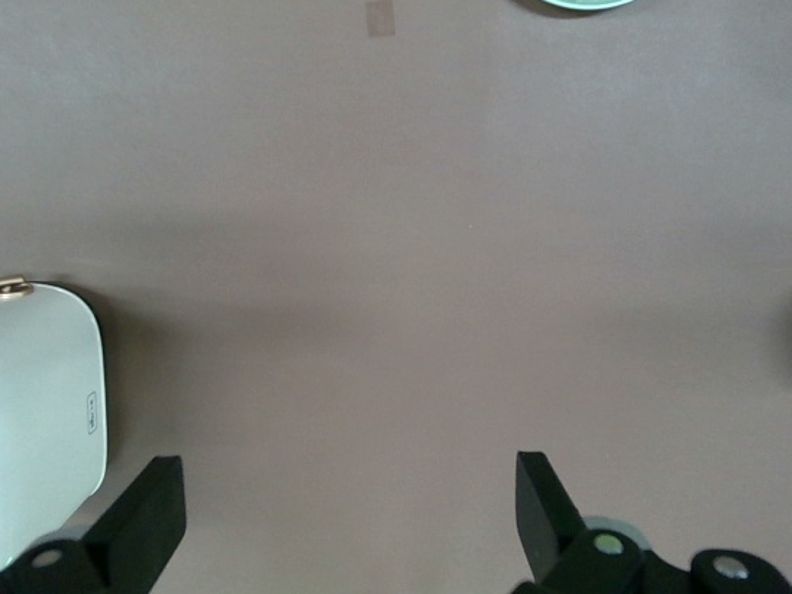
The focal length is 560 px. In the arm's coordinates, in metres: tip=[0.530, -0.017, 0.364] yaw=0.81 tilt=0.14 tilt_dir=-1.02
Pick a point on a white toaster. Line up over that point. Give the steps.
White toaster: pixel (12, 354)
Spot straight below the gripper: (391, 231)
Error right in the picture ≈ -0.296 m
Error up in the picture ≈ -0.073 m
Picture right, in the arm's axes = (cos(yaw), sin(yaw)) = (cos(0.81), sin(0.81)) = (0.689, 0.724)
Picture up, in the arm's axes = (-sin(yaw), cos(yaw)) = (-0.724, 0.689)
Move = error right × picture right + error up × picture up = -0.296 × (0.689, 0.724) + (-0.073) × (-0.724, 0.689) = (-0.151, -0.265) m
Goal = tip + move = (0.530, -0.017) + (-0.151, -0.265) = (0.379, -0.282) m
Length of the move = √((-0.151)² + (-0.265)²) = 0.305 m
Lined up to begin with (within 0.02 m)? 0.305 ≥ 0.02, so no
